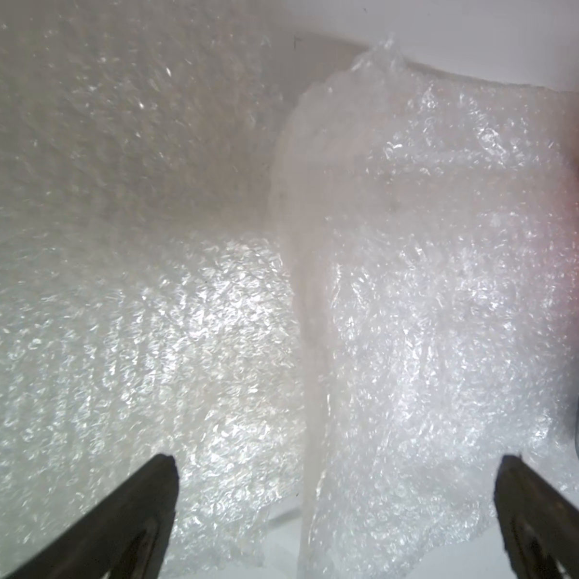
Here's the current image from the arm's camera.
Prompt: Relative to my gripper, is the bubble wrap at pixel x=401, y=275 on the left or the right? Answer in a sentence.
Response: In the photo, the bubble wrap is found to the right of the gripper.

